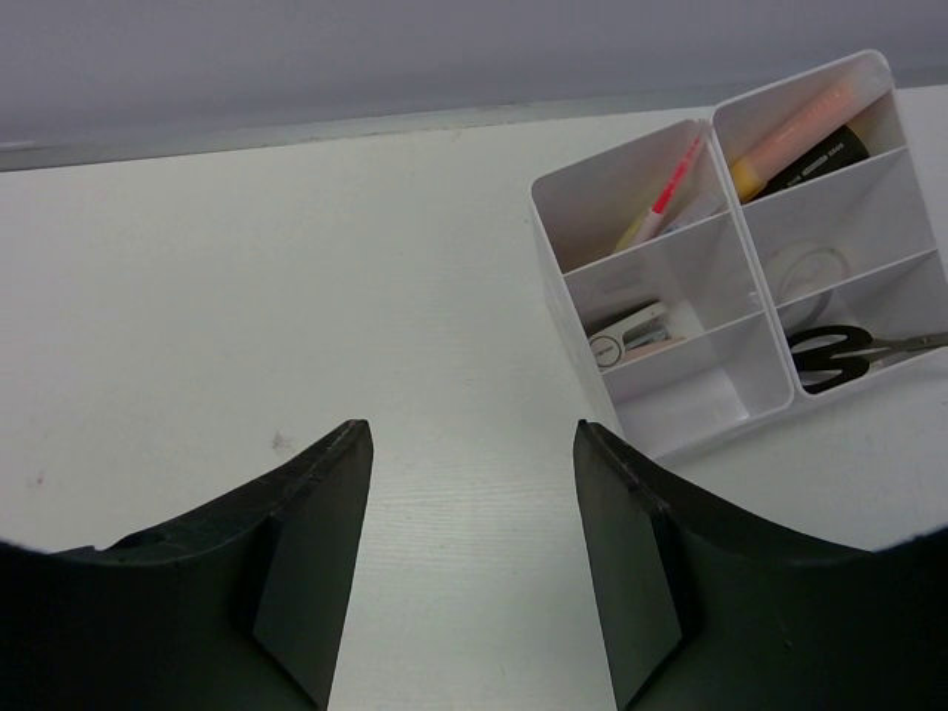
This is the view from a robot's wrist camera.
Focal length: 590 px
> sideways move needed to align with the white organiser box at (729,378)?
Right by 16.6cm.
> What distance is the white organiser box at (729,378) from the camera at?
37.3cm.
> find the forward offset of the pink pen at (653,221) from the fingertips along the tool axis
18.8cm.
